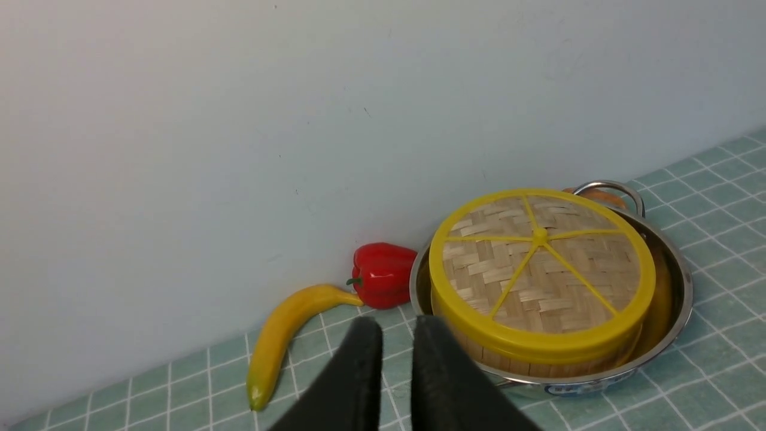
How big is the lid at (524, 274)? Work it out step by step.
True size ≈ 21.1 cm
Edges: (433, 279), (654, 269)
Apparent size = √((654 − 433)² + (279 − 269)²) = 221 px
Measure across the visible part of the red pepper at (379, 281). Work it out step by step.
True size ≈ 7.7 cm
Edges: (375, 307), (385, 243)
Apparent size = √((385 − 375)² + (307 − 243)²) = 65 px
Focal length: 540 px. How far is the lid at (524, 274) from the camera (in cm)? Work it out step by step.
Depth = focal length × true size ÷ apparent size = 540 × 21.1 ÷ 221 = 51.6 cm
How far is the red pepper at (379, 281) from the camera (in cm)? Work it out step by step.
Depth = focal length × true size ÷ apparent size = 540 × 7.7 ÷ 65 = 64.0 cm
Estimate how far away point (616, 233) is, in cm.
56.3
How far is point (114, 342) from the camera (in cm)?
62.4
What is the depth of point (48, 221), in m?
0.523
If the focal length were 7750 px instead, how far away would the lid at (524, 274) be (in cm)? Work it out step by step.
Depth = focal length × true size ÷ apparent size = 7750 × 21.1 ÷ 221 = 739.9 cm
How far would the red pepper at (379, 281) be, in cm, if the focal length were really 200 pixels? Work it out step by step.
Depth = focal length × true size ÷ apparent size = 200 × 7.7 ÷ 65 = 23.7 cm
